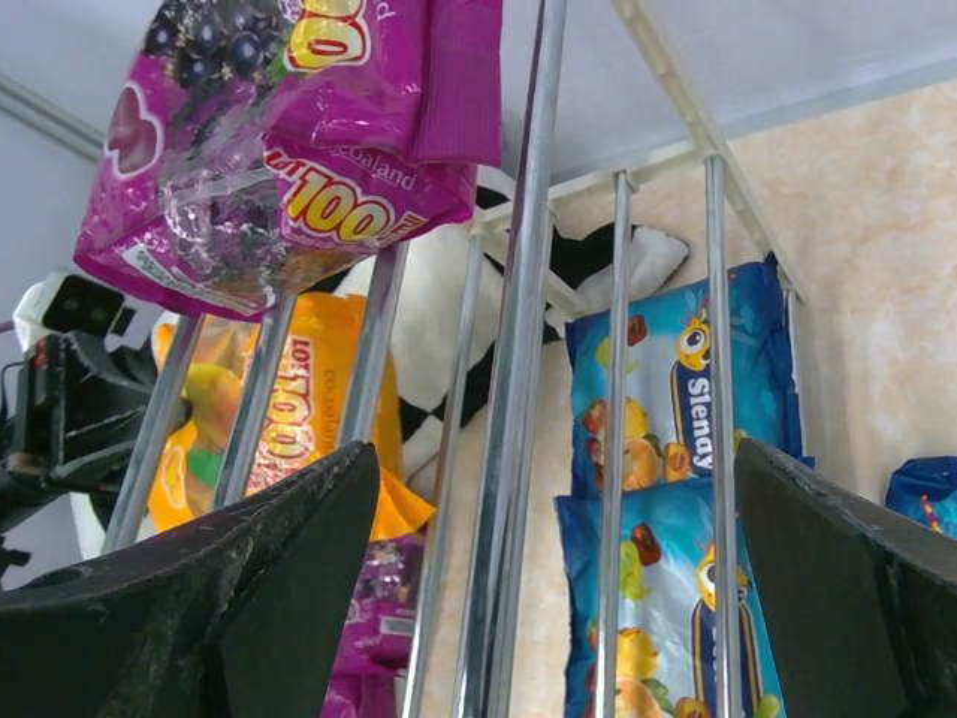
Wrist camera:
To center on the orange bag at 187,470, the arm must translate left.
